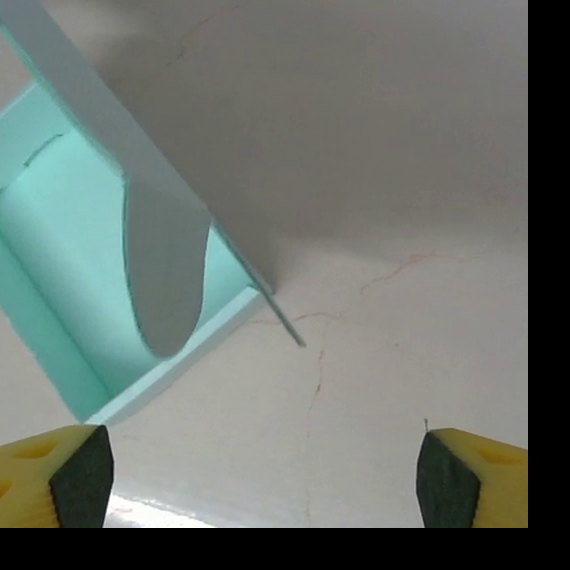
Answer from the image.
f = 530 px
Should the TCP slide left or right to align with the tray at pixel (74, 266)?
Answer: Left.
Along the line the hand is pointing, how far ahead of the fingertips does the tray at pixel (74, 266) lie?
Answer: 18.2 cm.
